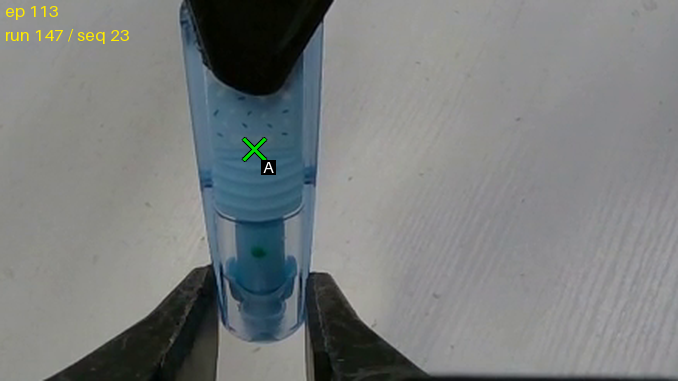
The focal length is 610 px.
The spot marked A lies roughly 0.039 m from the fingertips.
